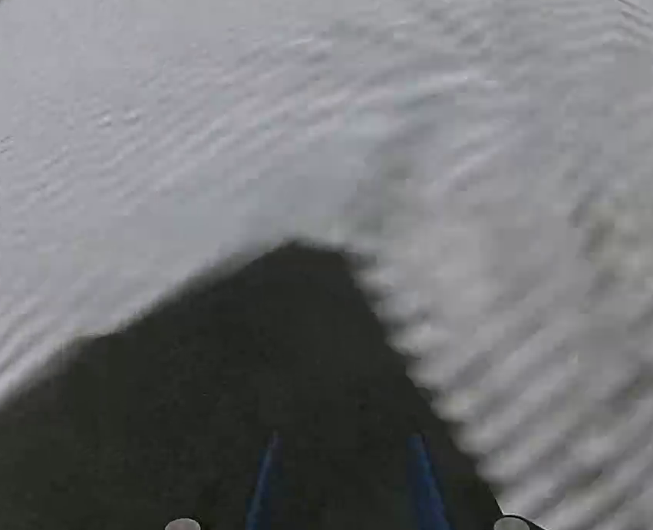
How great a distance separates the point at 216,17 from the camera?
36.8 cm

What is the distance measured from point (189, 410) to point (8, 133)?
0.343 metres

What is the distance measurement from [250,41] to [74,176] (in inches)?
6.52

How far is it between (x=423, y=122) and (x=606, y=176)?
0.356 ft

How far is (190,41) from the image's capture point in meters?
0.354

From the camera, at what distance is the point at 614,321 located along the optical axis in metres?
0.189

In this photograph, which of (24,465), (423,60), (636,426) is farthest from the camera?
(423,60)

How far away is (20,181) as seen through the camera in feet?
1.036

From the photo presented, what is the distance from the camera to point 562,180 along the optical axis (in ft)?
0.748

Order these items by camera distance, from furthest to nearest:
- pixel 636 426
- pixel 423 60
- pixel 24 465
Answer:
pixel 423 60 → pixel 24 465 → pixel 636 426

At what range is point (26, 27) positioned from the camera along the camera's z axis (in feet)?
1.623

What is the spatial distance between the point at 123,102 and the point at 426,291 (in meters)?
0.274

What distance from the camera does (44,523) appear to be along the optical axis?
0.188 m

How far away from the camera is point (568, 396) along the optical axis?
0.179 m

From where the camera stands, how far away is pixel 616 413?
0.560ft

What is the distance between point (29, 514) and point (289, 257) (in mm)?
202

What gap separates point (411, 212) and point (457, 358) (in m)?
0.078

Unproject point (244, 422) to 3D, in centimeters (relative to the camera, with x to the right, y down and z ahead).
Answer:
(-3.7, 6.9, 19.8)

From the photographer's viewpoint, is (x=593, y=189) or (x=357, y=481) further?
(x=593, y=189)

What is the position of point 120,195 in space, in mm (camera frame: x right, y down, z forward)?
(-131, -46, 279)

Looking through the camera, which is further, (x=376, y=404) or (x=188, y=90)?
(x=188, y=90)

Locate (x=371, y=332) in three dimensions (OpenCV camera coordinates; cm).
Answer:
(2.0, 3.0, 20.8)
